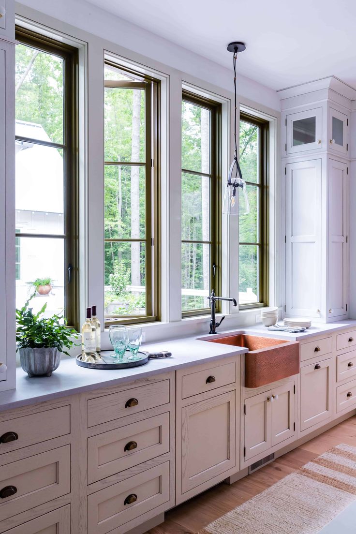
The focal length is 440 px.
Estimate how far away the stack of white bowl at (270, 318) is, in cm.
343.2
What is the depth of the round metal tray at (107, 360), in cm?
213.1
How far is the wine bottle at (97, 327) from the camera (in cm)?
223.4
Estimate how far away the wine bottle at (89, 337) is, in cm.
220.7
